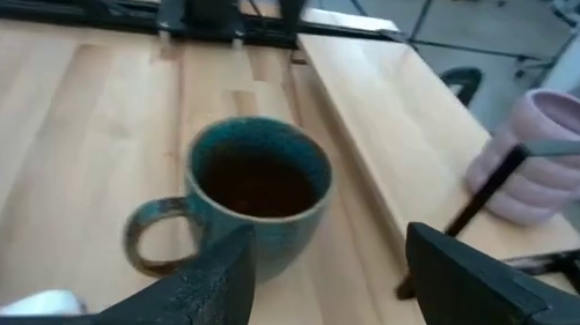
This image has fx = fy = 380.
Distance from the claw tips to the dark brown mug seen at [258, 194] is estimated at 0.204 m.
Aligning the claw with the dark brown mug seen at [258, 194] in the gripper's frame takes 0.045 m to the left and 0.070 m down.
